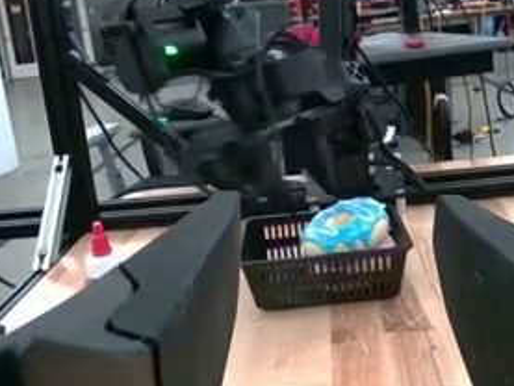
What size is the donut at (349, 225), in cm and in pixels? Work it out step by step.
Physical size ≈ 8.2 cm
Edges: (301, 232), (389, 219)
Apparent size = sqrt((389 - 301)^2 + (232 - 219)^2) = 89 px
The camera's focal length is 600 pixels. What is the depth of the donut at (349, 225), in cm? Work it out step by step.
Depth = focal length * physical size / apparent size = 600 * 8.2 / 89 = 55.3 cm
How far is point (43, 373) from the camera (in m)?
0.040
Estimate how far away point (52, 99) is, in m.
0.757
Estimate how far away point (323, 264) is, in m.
0.526
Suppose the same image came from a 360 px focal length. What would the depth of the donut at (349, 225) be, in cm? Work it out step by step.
Depth = focal length * physical size / apparent size = 360 * 8.2 / 89 = 33.2 cm
